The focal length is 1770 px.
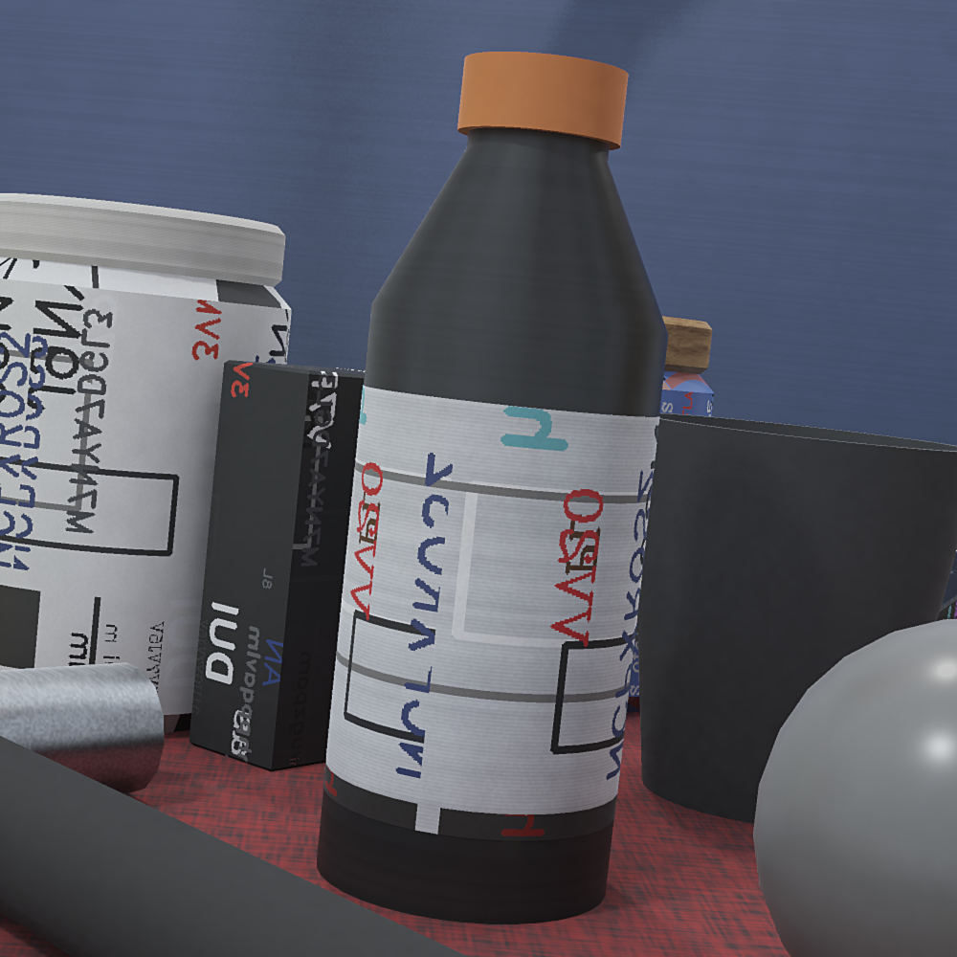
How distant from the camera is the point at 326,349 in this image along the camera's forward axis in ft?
3.371

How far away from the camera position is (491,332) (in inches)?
11.80

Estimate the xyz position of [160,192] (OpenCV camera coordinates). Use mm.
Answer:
(-188, -169, 1046)

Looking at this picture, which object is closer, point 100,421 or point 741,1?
point 100,421

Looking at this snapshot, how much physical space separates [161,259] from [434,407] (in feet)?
0.409

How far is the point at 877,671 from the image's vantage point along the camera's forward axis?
0.846 ft

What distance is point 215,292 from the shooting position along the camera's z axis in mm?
410

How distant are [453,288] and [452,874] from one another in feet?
0.332

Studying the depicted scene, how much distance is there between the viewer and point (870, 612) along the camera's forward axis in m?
0.385

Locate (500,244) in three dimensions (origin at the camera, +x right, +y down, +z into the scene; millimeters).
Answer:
(4, -40, 304)

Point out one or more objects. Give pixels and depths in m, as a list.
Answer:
- jar (119,423): 0.401 m

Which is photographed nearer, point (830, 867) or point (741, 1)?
point (830, 867)

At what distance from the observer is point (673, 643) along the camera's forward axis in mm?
399

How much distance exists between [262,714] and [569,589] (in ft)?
0.379

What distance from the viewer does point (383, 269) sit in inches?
40.04

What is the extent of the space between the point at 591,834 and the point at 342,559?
109 millimetres

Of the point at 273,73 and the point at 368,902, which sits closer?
the point at 368,902

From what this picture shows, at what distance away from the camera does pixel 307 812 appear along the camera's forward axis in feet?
1.199
